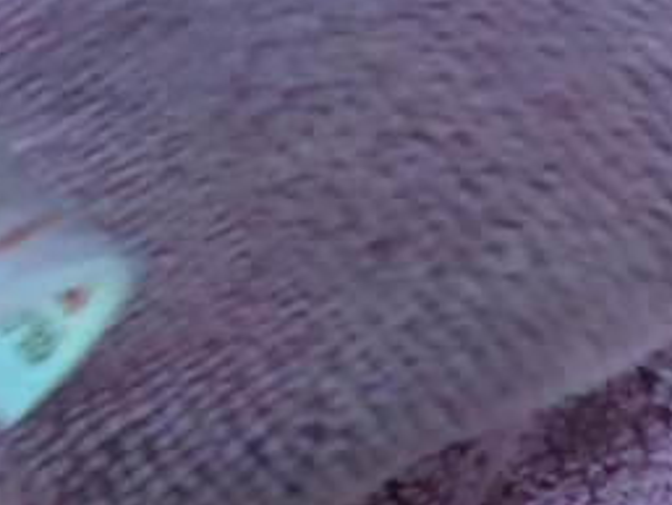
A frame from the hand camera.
(1) What's the depth to the point at column 176, row 278? (Unit: cm) Digits only.
Solution: 8.3
(2) Tell me how far into the scene the point at column 265, row 370 sits, measured from the camera. (Unit: cm) Digits only.
Solution: 8.2
(3) what depth is the point at column 471, row 90 at
(Unit: cm) Digits only.
Solution: 7.9
(4) What's the distance to the point at column 652, row 317 from the camera position? (Unit: cm) Digits only.
Solution: 7.9
(5) distance camera the point at column 432, row 383
(Unit: cm) Digits only.
Solution: 8.0
